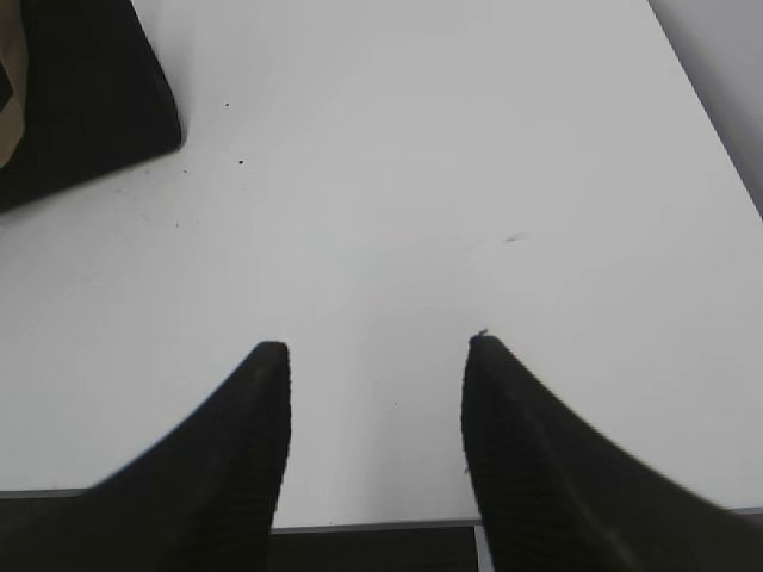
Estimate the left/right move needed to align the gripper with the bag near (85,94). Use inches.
From here, 6.8 in left.

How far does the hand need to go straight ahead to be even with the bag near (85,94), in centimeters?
Roughly 27.1 cm.

